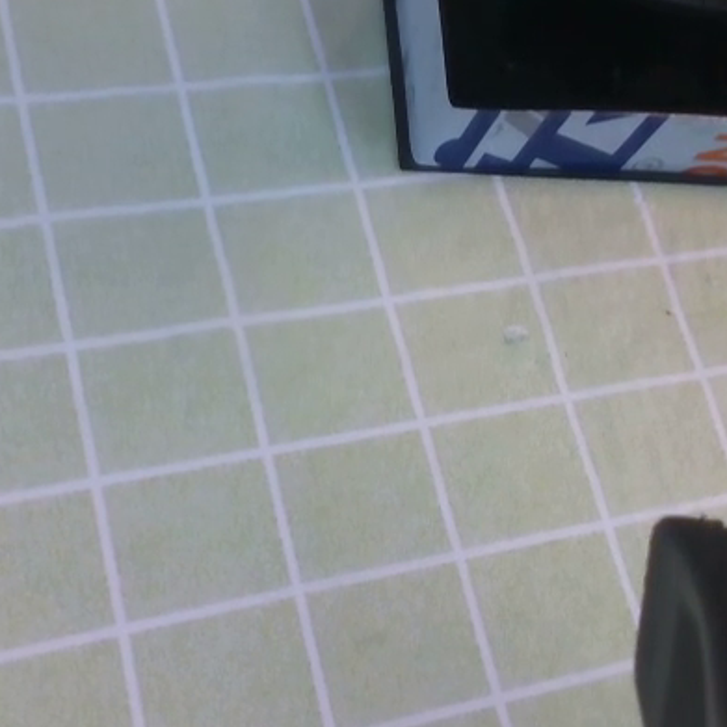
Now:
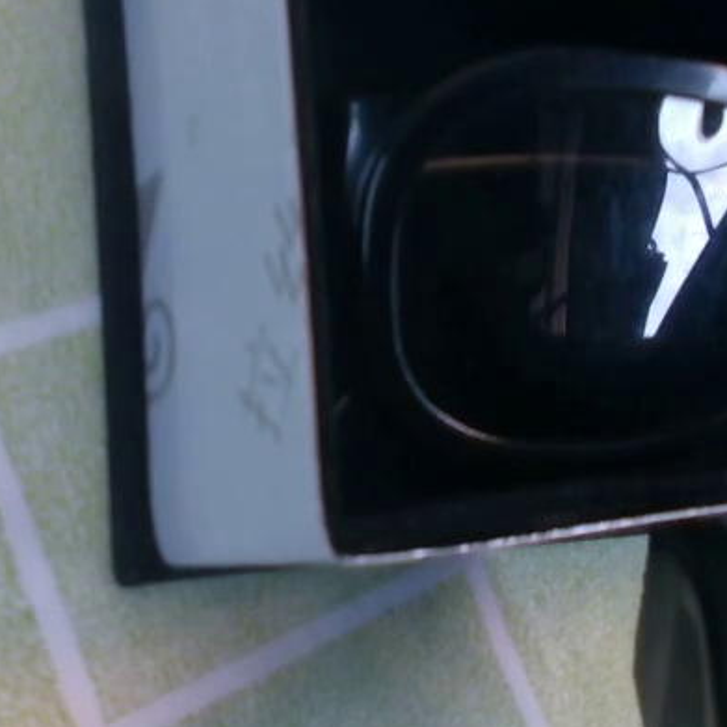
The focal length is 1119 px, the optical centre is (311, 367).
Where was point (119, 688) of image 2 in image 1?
[376, 172]
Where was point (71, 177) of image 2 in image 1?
[377, 26]
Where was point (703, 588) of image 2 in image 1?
on the gripper
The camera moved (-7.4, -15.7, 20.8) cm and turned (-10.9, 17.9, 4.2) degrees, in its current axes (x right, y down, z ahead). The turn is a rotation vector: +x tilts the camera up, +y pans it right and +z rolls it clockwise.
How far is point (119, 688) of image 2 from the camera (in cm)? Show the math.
In image 1: (376, 172)
Lens distortion: small
With the camera's turn undone = (376, 172) rotated by (10.9, -17.9, -4.2) degrees = (-12, -62)
Parallax in y = -62 - 688 = -750 px
Pixels from centre = -62 - 367 = -429 px
Depth = (focal length * move down - pixels from centre * move ahead) / parallax = (1119 * (-15.7) - (-429) * 20.8) / (-750) = (-17568.3 - (-8923.2)) / (-750) = -8645.1 / (-750) = 11.5 cm
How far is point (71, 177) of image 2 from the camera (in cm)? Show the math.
In image 1: (377, 26)
Lens distortion: small
With the camera's turn undone = (377, 26) rotated by (10.9, -17.9, -4.2) degrees = (-27, -234)
Parallax in y = -234 - 177 = -411 px
Pixels from centre = -234 - 367 = -601 px
Depth = (focal length * move down - pixels from centre * move ahead) / parallax = (1119 * (-15.7) - (-601) * 20.8) / (-411) = (-17568.3 - (-12500.8)) / (-411) = -5067.5 / (-411) = 12.3 cm
